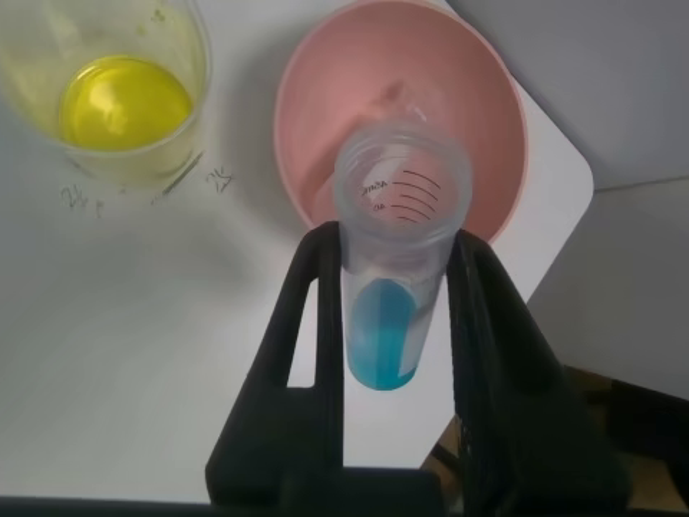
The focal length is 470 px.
Please determine how far apart the spot at pixel [231, 333] and the spot at pixel [477, 105] are. Give it in inches.
8.3

the spot at pixel [228, 285] further than 6 inches from cam
(yes/no)
yes

For the log: distance between the spot at pixel [119, 466] and the spot at pixel [563, 478] in inches?
11.1

does the spot at pixel [205, 309] sit further than 7 inches away from the lens
(yes/no)
yes

which of the spot at pixel [563, 478] and the spot at pixel [119, 466] does the camera see from farther away
spot at pixel [119, 466]

Identify the one closer to the camera: the spot at pixel [577, 476] or the spot at pixel [231, 333].
spot at pixel [577, 476]

Find the real distance, not the image one, between the spot at pixel [228, 285] and the spot at pixel [205, 309]. Give it in inches.
0.8

